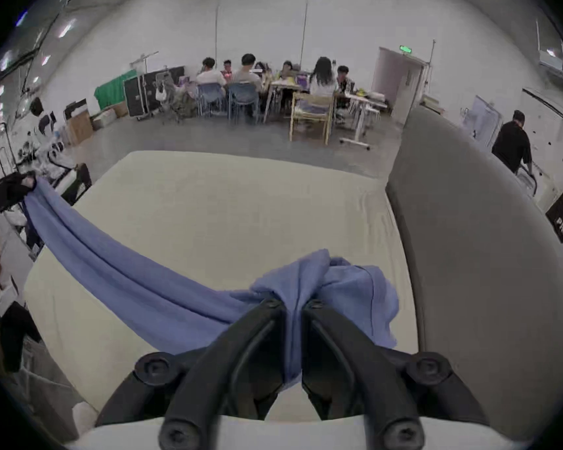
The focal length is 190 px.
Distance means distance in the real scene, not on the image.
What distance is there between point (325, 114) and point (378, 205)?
195.4 cm

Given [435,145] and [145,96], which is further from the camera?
[145,96]

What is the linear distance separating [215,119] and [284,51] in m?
2.951

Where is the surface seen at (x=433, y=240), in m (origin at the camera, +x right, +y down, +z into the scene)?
(0.501, 0.057, 0.482)

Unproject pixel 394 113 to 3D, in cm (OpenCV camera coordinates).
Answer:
(375.0, -371.1, 471.6)

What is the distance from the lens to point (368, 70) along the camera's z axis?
11.516 feet

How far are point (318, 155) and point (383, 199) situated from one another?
5.091ft

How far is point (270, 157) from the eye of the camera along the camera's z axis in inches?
84.65

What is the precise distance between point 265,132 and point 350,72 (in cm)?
351.4

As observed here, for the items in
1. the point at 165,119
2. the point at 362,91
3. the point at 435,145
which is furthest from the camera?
the point at 165,119

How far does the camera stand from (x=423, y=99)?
3.419m

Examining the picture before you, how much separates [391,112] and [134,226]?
23.298 ft

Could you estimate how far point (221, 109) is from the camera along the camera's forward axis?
120.81 inches

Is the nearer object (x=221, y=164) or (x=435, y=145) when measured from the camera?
(x=435, y=145)

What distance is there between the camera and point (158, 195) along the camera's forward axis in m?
0.836

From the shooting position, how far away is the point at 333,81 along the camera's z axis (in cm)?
180.9

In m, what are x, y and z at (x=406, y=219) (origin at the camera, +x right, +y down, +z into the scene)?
(0.544, -0.020, 0.692)

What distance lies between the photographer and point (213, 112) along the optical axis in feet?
10.845

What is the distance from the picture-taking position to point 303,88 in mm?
2233

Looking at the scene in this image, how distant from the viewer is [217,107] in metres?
3.206

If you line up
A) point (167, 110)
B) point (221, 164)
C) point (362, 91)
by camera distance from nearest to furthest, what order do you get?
1. point (221, 164)
2. point (362, 91)
3. point (167, 110)

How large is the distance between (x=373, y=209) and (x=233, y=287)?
70.8 centimetres
